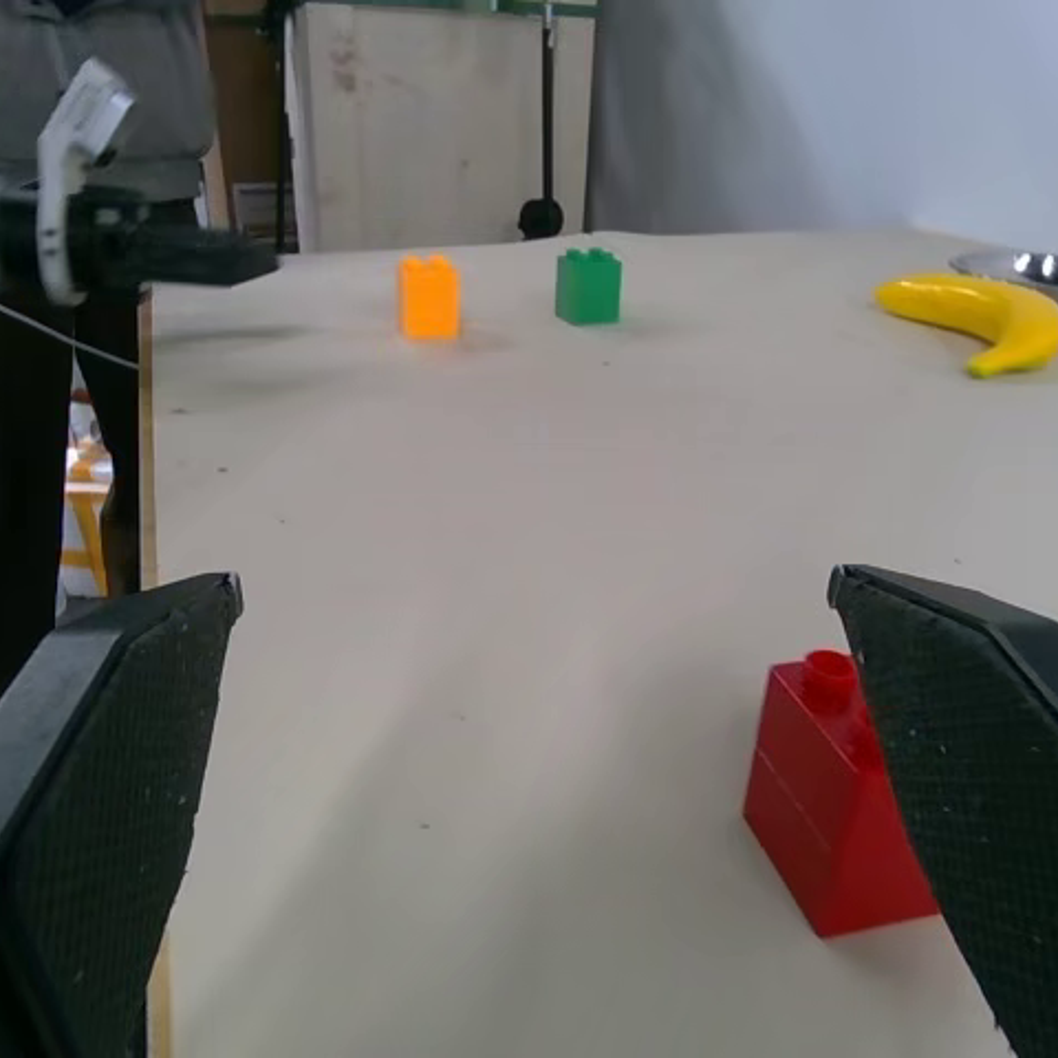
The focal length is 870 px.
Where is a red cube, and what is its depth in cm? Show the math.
Pixel: (838, 801)
Edge pixels: (773, 667), (863, 930)
Apparent span = √((863 − 773)² + (930 − 667)²) = 278 px
Real span ≈ 4.8 cm
Distance from the camera = focal length × real span / apparent span = 870 × 4.8 / 278 = 15.0 cm
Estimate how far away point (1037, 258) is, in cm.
66.5
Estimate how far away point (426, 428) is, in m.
0.38
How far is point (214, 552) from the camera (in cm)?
28.0
